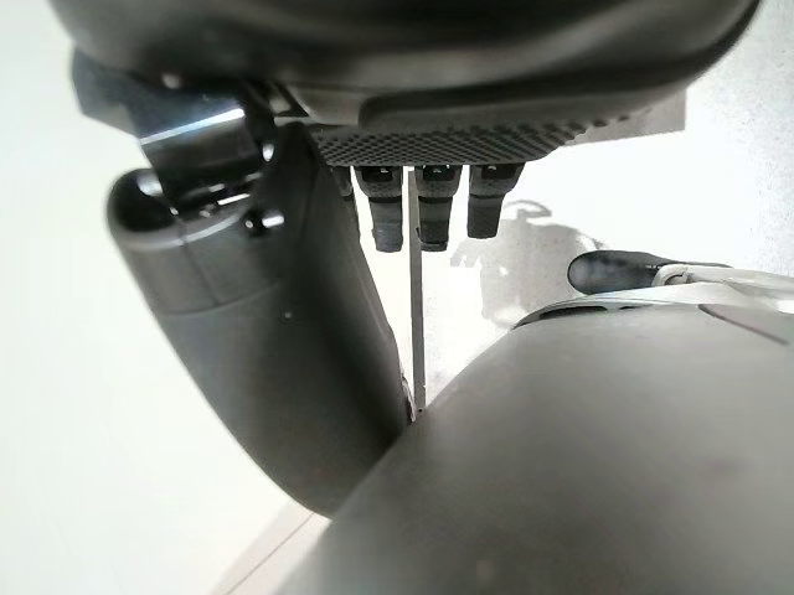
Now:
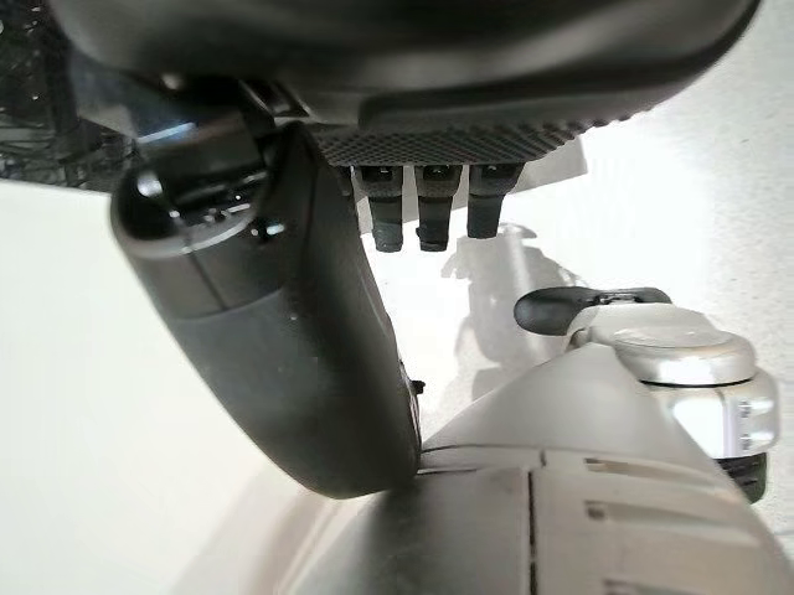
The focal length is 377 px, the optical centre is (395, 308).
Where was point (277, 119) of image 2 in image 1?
on the gripper
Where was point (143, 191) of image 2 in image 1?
on the gripper
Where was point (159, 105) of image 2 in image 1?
on the gripper
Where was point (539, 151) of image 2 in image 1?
on the gripper
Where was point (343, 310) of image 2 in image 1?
on the gripper
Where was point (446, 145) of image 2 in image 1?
on the gripper
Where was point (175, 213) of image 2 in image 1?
on the gripper
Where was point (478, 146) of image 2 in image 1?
on the gripper
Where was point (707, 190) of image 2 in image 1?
out of view
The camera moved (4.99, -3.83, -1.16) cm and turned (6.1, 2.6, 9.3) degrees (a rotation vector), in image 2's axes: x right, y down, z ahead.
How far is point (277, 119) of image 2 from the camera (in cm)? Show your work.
Same point in image 1: it moves with the camera, so can't triangulate
Depth ≈ 5.5 cm
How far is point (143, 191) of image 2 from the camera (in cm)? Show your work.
Same point in image 1: it moves with the camera, so can't triangulate
Depth ≈ 5.3 cm
